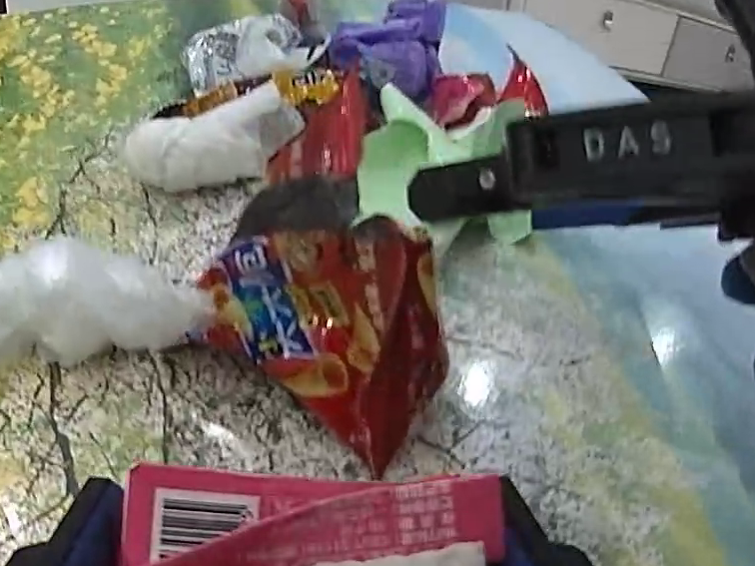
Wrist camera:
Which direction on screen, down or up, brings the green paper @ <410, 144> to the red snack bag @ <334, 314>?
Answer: Down.
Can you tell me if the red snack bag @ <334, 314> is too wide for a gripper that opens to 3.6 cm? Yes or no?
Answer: Yes.
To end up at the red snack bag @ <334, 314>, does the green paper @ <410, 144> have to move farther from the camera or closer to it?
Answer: Closer.
